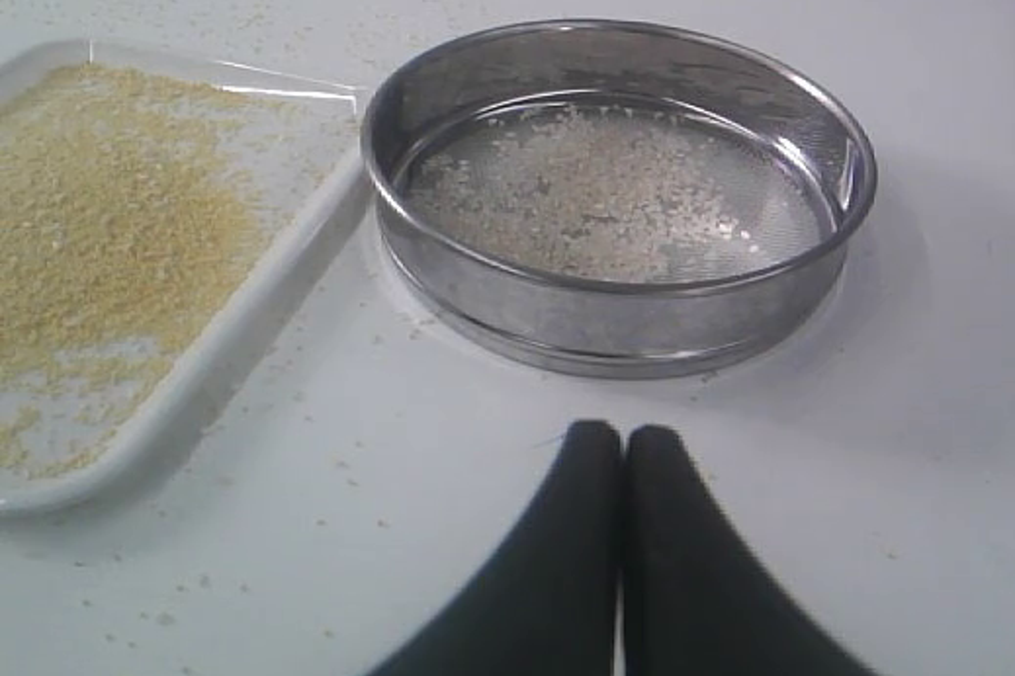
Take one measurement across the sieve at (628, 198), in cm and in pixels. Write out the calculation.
Physical span ≈ 18.1 cm
Endpoints: (378, 198), (871, 198)
Span in pixels = 871 − 378 = 493 px
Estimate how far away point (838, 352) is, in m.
0.360
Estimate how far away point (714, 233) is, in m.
0.413
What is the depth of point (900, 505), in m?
0.305
